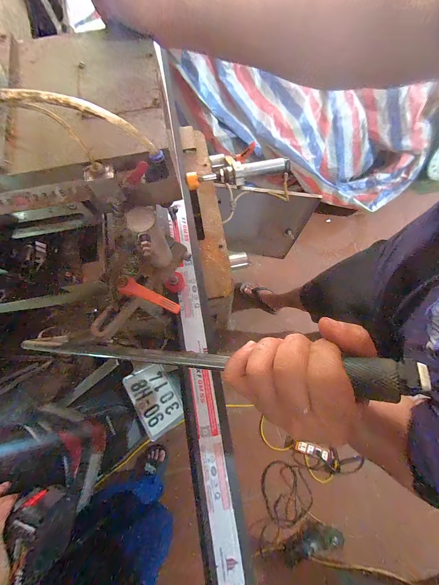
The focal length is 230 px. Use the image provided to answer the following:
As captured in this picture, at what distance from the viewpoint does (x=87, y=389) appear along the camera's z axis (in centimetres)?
63.0

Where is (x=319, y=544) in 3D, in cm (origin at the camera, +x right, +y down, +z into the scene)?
(45.5, 114.5, 106.1)

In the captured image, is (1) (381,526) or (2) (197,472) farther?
(1) (381,526)

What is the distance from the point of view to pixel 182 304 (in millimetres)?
511

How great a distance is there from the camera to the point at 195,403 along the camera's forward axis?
0.462 m

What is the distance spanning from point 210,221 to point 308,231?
3.700ft

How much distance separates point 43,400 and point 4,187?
20.16 inches

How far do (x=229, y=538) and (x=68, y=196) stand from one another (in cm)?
58.7

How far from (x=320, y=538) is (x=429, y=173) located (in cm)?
221.1

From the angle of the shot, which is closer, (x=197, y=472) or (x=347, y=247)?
(x=197, y=472)

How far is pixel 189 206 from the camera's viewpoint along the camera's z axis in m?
0.611

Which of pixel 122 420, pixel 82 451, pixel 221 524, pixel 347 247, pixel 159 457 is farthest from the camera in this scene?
pixel 347 247

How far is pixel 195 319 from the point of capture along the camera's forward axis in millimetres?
501

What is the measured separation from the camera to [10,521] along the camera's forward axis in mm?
344

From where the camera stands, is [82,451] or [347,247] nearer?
[82,451]

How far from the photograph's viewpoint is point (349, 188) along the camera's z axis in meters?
1.358

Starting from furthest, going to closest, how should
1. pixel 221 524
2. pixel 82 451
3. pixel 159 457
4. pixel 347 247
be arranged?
pixel 347 247 → pixel 159 457 → pixel 82 451 → pixel 221 524

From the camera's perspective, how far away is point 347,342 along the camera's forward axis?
0.179 m

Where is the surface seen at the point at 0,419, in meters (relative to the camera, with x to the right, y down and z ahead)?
(-0.461, 0.267, 0.491)

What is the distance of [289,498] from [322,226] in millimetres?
1592

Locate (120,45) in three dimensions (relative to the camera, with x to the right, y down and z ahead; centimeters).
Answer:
(-12.3, -30.8, 29.1)

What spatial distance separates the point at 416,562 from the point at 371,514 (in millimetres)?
203

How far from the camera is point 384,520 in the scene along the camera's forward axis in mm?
1199
